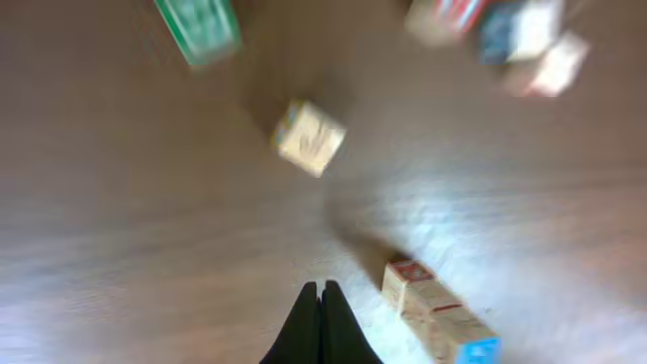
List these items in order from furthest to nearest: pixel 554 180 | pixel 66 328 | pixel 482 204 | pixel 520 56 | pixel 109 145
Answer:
pixel 554 180, pixel 482 204, pixel 520 56, pixel 66 328, pixel 109 145

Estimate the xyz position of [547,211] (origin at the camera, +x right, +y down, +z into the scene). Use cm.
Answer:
(20.2, 2.6, 29.4)

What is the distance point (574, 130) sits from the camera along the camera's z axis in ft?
0.899

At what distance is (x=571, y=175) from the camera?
0.291 metres

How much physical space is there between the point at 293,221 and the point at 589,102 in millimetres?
264

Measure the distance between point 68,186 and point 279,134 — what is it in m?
0.111

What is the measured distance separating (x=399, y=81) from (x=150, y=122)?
147 millimetres

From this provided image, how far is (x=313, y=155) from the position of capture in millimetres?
172

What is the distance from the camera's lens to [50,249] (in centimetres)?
17.2

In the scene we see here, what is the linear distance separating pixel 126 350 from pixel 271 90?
0.606 feet

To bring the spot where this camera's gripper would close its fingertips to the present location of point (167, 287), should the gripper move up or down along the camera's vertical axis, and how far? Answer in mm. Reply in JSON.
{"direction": "down", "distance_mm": 30}

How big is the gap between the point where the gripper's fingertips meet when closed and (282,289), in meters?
0.141

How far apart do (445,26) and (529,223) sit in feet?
0.632

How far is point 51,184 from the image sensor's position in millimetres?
163

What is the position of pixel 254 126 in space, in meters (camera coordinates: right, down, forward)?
(-0.040, -0.032, 0.187)

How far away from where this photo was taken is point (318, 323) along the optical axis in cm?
7.8

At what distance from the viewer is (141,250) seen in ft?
0.616

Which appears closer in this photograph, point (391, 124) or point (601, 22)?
point (391, 124)

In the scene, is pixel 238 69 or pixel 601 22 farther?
pixel 601 22

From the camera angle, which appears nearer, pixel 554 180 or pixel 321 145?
pixel 321 145

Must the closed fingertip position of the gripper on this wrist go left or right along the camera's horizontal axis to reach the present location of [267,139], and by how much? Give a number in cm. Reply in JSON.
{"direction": "left", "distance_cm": 3.2}

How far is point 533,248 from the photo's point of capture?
0.304 metres

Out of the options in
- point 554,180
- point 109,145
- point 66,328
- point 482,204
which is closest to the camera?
point 109,145

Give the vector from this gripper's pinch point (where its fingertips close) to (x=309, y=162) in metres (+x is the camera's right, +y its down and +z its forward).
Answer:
(-0.007, -0.045, 0.078)

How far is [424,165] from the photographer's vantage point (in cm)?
23.4

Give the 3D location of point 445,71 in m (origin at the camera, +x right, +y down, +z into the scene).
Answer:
(0.080, -0.074, 0.216)

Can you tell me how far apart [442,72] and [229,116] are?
0.456ft
